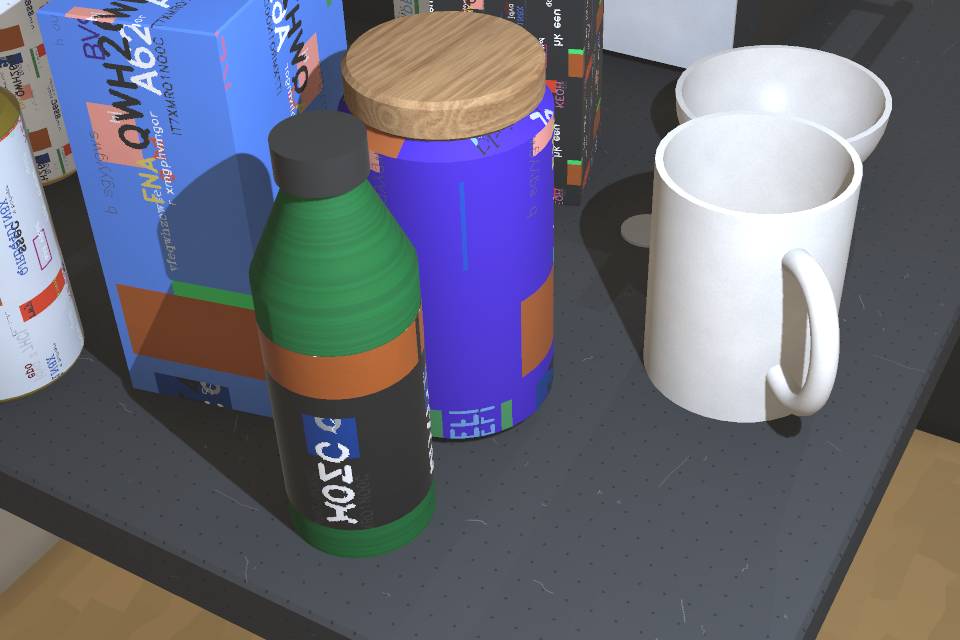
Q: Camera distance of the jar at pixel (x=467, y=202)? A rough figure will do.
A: 45 cm
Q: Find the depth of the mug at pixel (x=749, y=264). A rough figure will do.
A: 48 cm
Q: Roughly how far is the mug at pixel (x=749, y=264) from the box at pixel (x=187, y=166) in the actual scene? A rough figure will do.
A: 21 cm
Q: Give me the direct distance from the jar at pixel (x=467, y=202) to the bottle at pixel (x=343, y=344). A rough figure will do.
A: 7 cm
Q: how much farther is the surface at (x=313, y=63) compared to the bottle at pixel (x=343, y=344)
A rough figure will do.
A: 9 cm
